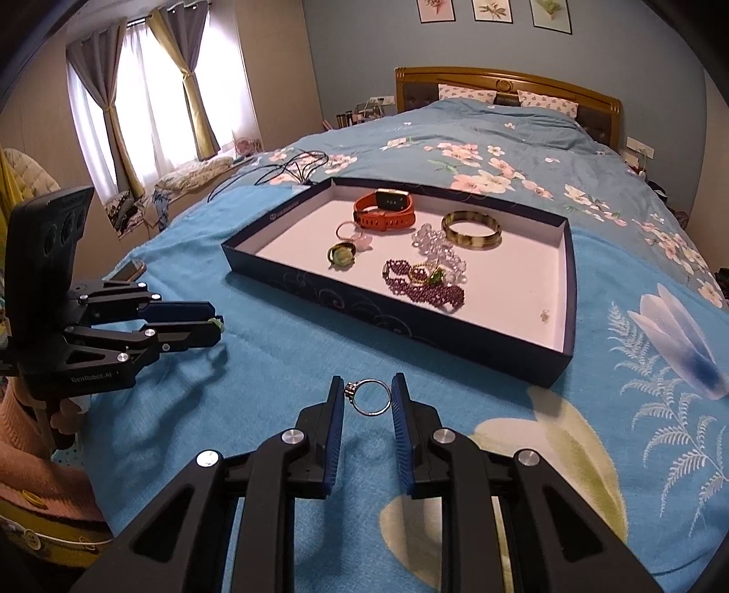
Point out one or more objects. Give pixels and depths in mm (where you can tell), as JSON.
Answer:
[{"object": "dark blue tray", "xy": [501, 354], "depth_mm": 140}, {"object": "orange watch", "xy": [385, 212]}, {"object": "striped bangle", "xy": [471, 229]}, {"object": "thin silver ring", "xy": [372, 397]}, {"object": "clear bead bracelet", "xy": [438, 246]}, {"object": "purple bead bracelet", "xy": [424, 284]}]

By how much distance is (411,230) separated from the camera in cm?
27.0

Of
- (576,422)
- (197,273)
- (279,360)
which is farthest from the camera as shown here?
(197,273)

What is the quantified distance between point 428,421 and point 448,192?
265mm

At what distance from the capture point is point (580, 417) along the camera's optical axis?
0.119 metres

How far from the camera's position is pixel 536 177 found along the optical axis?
0.609 m

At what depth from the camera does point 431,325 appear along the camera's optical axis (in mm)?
157

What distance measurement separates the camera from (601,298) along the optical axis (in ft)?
0.579

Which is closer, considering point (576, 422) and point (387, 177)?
point (576, 422)

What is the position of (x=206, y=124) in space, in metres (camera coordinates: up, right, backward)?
(1.659, -1.379, -1.705)

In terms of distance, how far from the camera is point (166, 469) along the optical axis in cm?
12.3

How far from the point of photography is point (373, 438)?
0.136 meters

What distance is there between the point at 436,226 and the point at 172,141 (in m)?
2.588

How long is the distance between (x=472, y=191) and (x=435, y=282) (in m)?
0.360

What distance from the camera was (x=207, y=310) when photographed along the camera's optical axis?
0.605 feet

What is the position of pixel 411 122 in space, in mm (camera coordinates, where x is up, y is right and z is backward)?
(1069, 253, -1262)

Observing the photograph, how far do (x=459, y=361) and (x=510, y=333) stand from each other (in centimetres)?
4.3

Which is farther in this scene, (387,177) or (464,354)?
(387,177)
